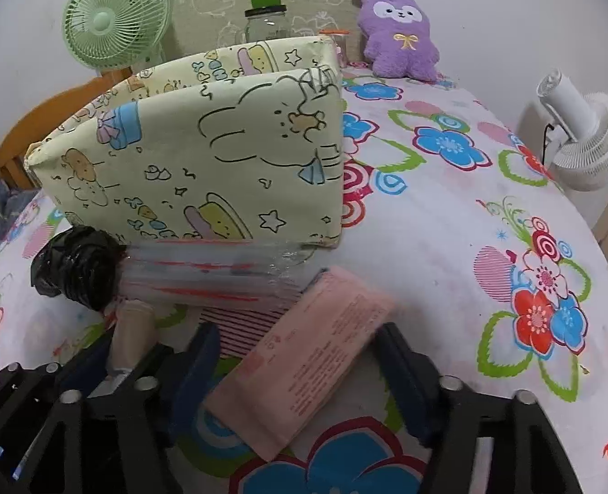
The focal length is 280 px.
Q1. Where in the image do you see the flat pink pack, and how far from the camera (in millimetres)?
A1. (313, 353), 112 mm

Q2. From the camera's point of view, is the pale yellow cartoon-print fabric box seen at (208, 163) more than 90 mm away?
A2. Yes.

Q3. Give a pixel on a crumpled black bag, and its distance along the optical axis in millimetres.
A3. (74, 267), 124 mm

